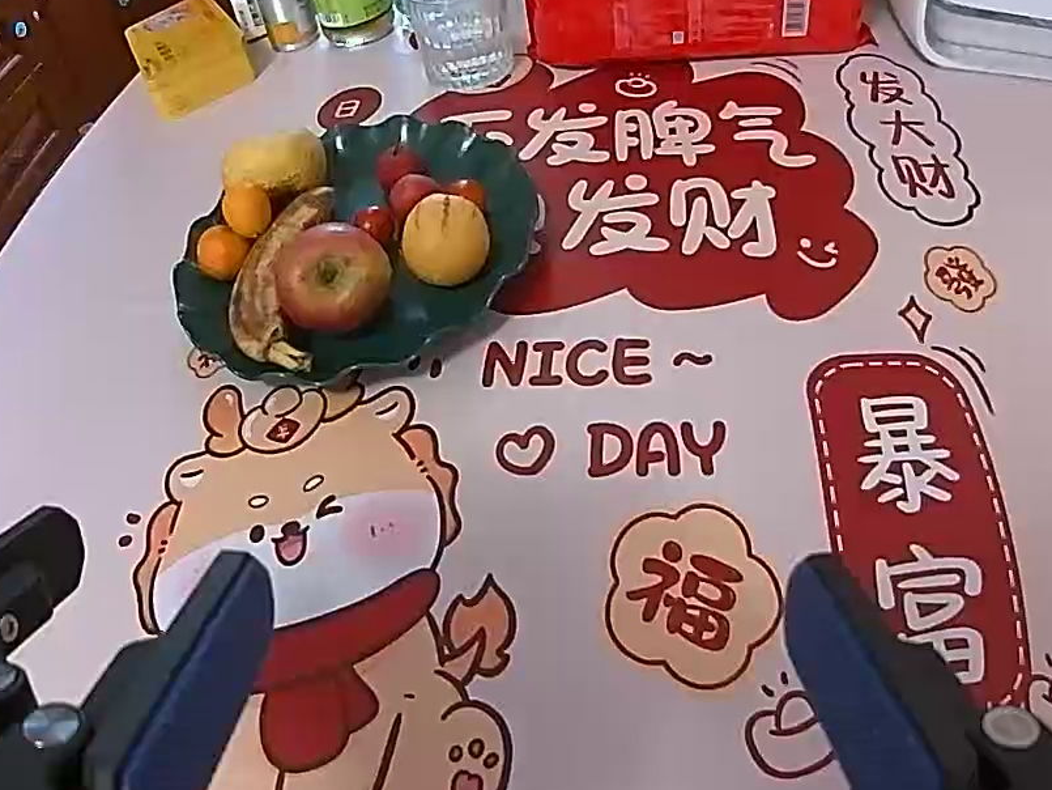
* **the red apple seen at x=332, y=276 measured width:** 7 cm
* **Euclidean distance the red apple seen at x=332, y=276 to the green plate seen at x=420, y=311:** 6 cm
